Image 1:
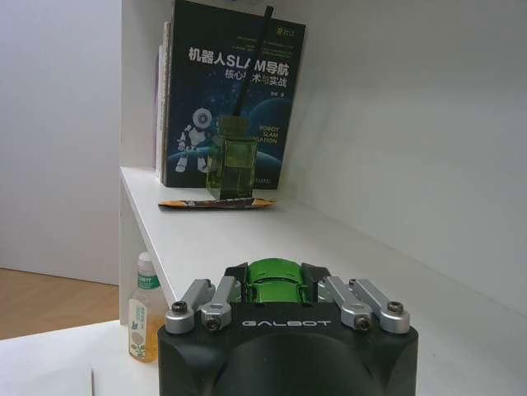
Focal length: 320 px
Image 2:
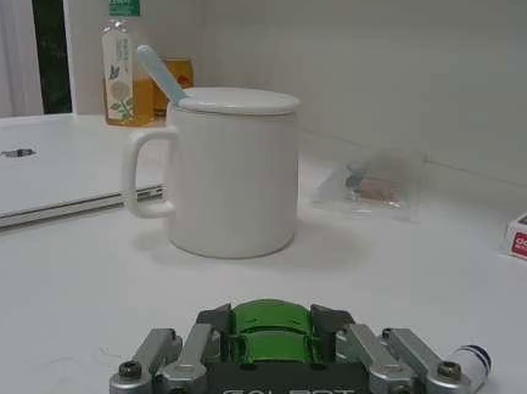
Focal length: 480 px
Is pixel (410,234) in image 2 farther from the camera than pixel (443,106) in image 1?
Yes.
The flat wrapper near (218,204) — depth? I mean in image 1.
408 mm.
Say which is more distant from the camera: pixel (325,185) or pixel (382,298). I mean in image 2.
Pixel (325,185).
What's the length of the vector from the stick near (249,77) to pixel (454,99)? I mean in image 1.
240 mm.
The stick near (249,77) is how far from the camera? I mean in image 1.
418 mm.
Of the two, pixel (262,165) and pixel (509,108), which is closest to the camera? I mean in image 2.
Pixel (262,165).
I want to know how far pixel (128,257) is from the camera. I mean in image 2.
295 mm.
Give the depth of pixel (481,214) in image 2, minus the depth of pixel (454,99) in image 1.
116 mm.
